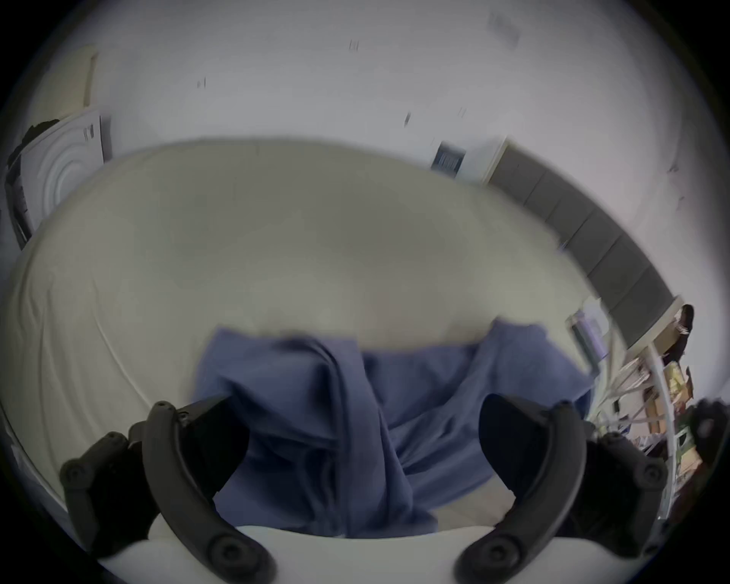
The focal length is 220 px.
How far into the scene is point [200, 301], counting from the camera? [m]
0.180m
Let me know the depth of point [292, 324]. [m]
0.199m
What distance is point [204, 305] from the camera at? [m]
0.179m
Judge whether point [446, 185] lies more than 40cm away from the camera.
Yes
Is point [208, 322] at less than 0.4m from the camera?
Yes
